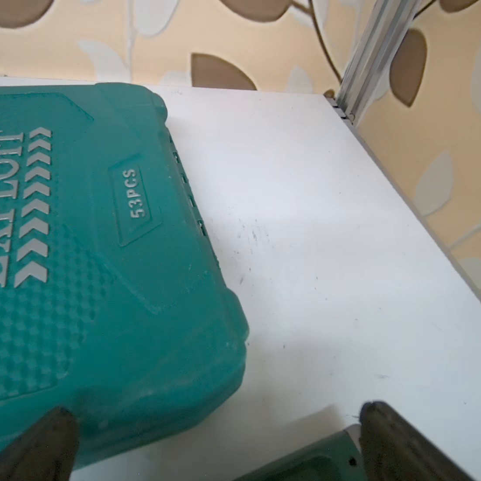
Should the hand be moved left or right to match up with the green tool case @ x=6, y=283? left
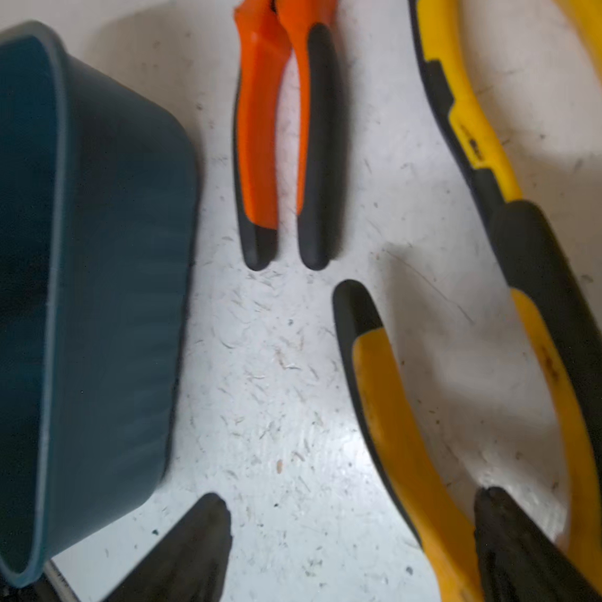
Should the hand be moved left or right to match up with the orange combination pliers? left
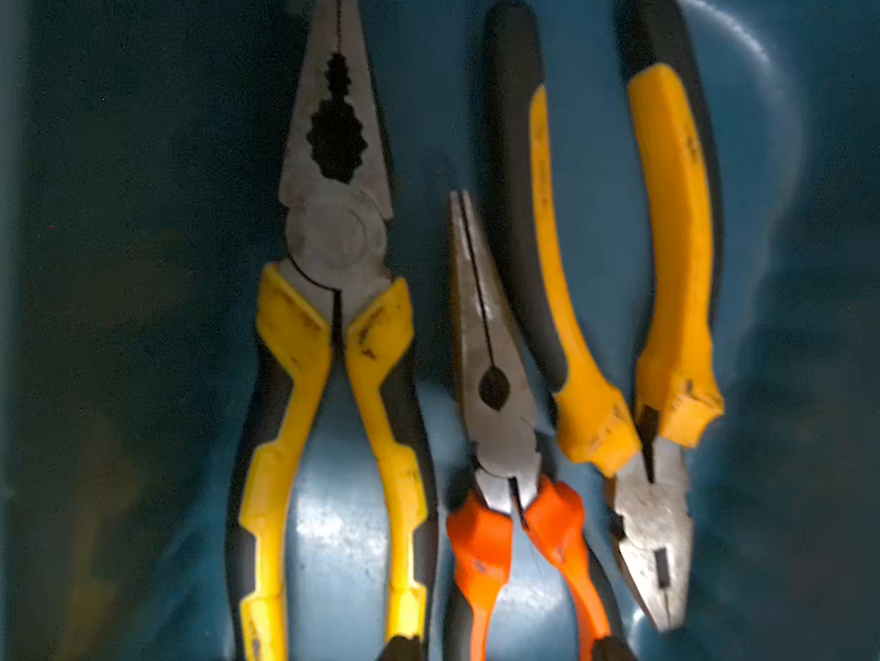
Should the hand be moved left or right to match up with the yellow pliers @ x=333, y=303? left
